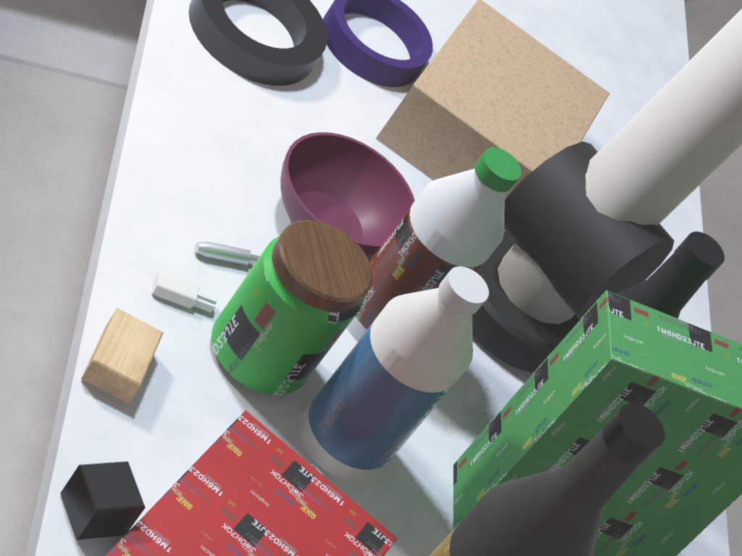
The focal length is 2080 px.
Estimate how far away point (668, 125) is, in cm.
149.9
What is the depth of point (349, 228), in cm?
160.4
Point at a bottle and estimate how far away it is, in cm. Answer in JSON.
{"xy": [441, 234], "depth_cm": 145.1}
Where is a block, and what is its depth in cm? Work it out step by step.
Location: (122, 355)
Edge pixels: (97, 343), (147, 368)
Apparent size = sqrt((147 - 97)**2 + (368 - 343)**2) = 56 px
Real size ~ 3.7 cm
Depth = focal length * real size / apparent size = 2080 * 3.7 / 56 = 137.4 cm
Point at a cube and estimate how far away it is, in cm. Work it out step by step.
Location: (102, 500)
Edge pixels: (90, 464), (115, 536)
Apparent size = sqrt((115 - 90)**2 + (536 - 464)**2) = 76 px
Real size ~ 5.0 cm
Depth = focal length * real size / apparent size = 2080 * 5.0 / 76 = 136.8 cm
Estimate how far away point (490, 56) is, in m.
1.730
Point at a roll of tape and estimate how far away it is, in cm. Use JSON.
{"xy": [370, 59], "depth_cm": 172.5}
